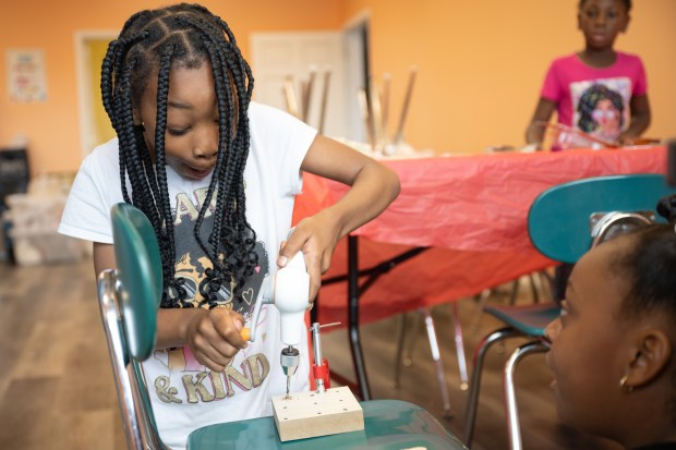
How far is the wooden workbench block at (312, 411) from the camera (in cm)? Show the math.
Endpoints: (274, 420), (361, 407)
Real span ≈ 8.7 cm
Apparent span = √((361 - 274)² + (420 - 407)²) = 88 px
Focal length ≈ 720 px
Distance from the camera = focal length × real span / apparent span = 720 × 8.7 / 88 = 71.2 cm
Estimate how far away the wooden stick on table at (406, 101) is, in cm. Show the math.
Endpoints: (415, 67), (395, 145)
Real span ≈ 27.7 cm
Apparent span = √((415 - 395)² + (145 - 67)²) = 81 px
Distance from the camera = focal length × real span / apparent span = 720 × 27.7 / 81 = 246.2 cm
